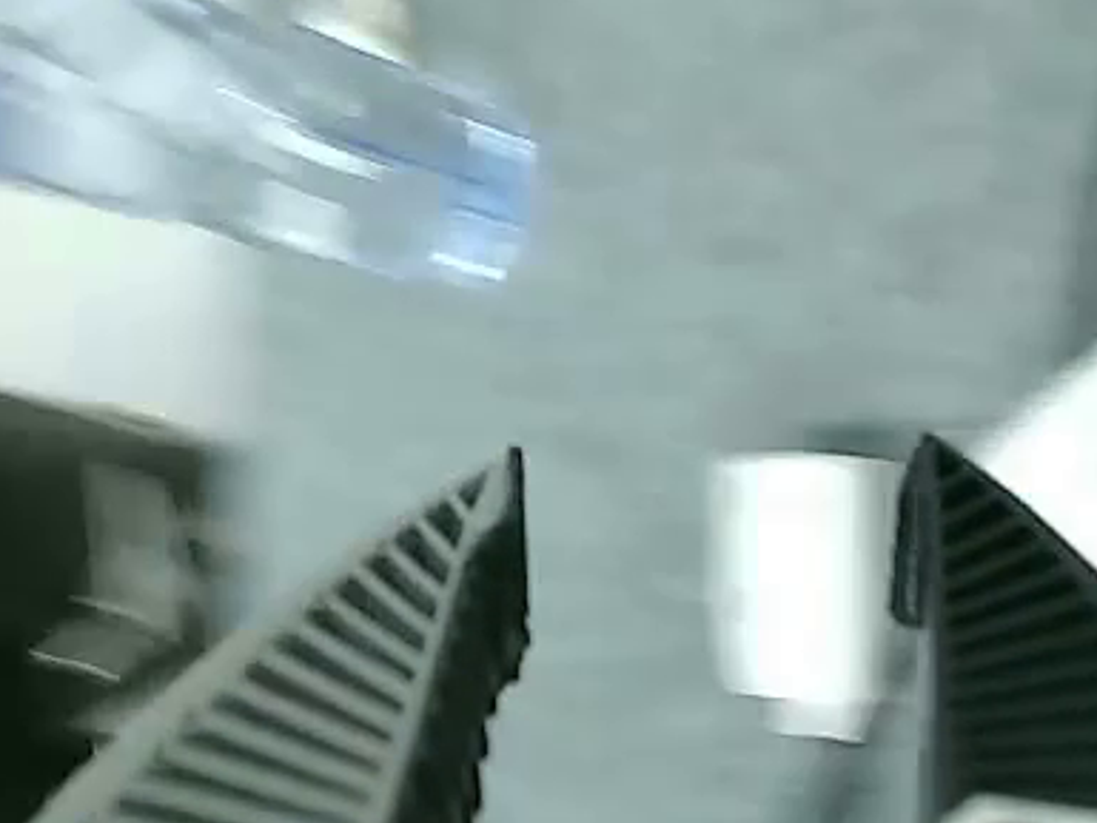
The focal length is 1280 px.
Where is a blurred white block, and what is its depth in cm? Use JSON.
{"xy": [796, 590], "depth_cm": 26.3}
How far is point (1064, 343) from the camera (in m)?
0.240
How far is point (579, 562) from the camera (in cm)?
33.9
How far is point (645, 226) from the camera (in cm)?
33.1
